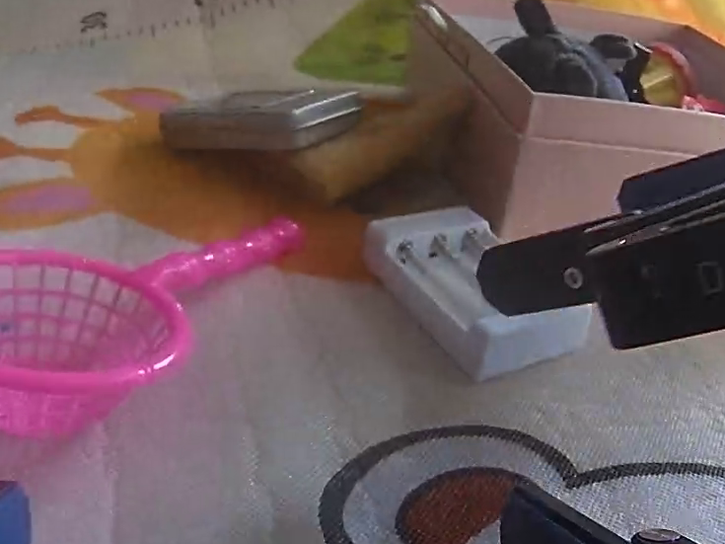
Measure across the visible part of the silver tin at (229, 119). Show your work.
Actual size: about 9.3 cm
Opposite edges: (161, 119), (357, 119)
Apparent size = 357 - 161 = 196 px
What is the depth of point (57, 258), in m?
0.225
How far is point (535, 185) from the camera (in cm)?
26.6
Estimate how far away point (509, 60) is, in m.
0.290
